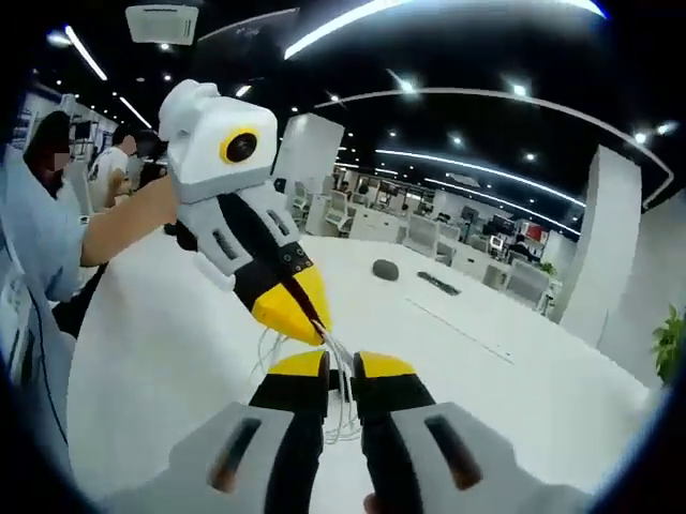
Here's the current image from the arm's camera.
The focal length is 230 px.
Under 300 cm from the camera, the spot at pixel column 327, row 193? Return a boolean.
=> false
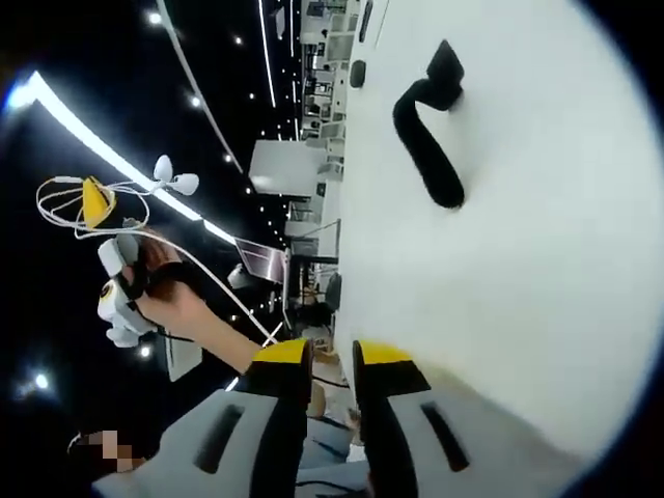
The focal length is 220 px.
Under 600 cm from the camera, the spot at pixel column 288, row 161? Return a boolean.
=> true
